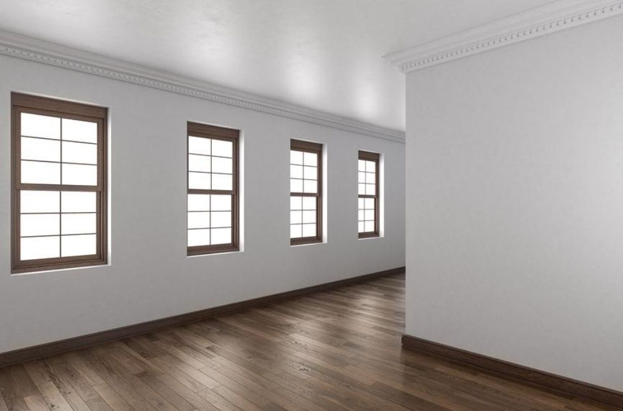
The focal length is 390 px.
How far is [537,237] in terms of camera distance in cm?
316

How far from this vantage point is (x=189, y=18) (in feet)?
10.3

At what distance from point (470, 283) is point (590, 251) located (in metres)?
0.98

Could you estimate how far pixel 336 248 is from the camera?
675 centimetres

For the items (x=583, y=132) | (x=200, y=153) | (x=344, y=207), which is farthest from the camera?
(x=344, y=207)

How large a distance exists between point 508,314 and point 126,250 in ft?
12.6

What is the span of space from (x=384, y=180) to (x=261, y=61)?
434cm

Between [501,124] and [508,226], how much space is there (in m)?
0.88

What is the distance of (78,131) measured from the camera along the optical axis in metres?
4.06

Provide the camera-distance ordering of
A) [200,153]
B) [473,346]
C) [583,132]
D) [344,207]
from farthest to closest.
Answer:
1. [344,207]
2. [200,153]
3. [473,346]
4. [583,132]

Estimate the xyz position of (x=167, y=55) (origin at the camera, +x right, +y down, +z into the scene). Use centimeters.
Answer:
(-144, -150, 392)

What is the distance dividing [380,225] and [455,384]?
4.82 meters

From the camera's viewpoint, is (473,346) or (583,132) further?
(473,346)

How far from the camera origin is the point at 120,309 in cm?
421

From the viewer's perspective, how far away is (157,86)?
4.48 m

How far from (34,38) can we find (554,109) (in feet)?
14.7

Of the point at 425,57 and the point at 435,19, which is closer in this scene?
the point at 435,19

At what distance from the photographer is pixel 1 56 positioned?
3484 mm

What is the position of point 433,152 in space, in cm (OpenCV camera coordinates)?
(120, -52, 384)

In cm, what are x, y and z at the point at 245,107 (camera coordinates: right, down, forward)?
(-90, -134, 536)

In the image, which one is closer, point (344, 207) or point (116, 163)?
point (116, 163)

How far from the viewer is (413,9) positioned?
2.99 m

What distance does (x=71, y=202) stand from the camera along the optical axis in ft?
13.2
